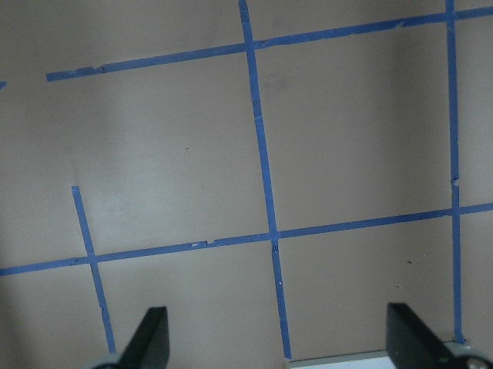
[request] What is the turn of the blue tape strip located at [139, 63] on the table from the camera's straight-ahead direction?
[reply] 79 deg.
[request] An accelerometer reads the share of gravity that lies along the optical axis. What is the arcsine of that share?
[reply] 78 deg.
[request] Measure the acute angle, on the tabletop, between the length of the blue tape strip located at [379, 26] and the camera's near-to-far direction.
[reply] 79 deg.
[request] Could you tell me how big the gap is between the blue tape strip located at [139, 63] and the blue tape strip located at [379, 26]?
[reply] 1.3 cm.
